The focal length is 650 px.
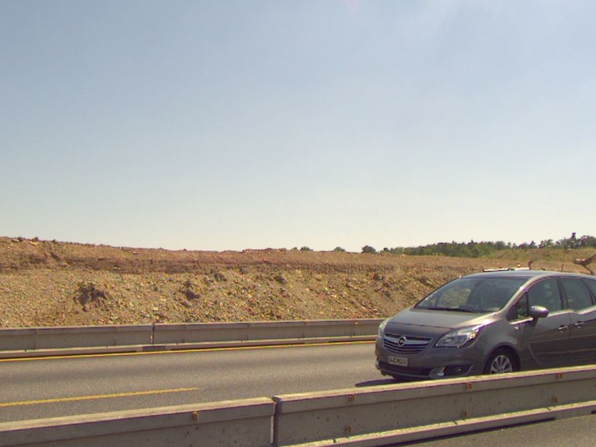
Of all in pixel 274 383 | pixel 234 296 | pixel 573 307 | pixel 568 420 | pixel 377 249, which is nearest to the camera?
pixel 568 420

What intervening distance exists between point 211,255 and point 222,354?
3533 cm

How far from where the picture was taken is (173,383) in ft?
26.6

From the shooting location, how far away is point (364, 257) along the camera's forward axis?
56080mm

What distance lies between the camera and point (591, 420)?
7028 mm

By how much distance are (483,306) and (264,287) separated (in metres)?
12.3

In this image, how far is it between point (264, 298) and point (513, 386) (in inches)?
546

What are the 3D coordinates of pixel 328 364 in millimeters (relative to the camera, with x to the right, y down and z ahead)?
(473, 2172, 10471)

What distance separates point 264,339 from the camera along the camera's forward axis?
45.4ft

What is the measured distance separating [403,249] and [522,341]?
5279 centimetres

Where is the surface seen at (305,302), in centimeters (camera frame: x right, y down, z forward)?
(22, 247, 2138)

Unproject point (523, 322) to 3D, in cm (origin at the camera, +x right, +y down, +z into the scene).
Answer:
(293, 127, 901)

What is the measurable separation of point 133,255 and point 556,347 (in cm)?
3607

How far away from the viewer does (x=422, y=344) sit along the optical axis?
9.18 metres

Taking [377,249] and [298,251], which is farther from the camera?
[377,249]

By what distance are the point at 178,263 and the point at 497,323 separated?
3674cm

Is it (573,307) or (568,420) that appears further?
(573,307)

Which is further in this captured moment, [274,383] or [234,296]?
[234,296]

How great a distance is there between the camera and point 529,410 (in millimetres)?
7078

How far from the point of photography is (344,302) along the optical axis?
22.5m

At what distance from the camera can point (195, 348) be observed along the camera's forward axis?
12.0 meters

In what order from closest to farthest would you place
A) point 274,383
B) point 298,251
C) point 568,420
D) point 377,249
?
point 568,420 < point 274,383 < point 298,251 < point 377,249

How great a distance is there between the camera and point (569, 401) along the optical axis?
7.58 metres
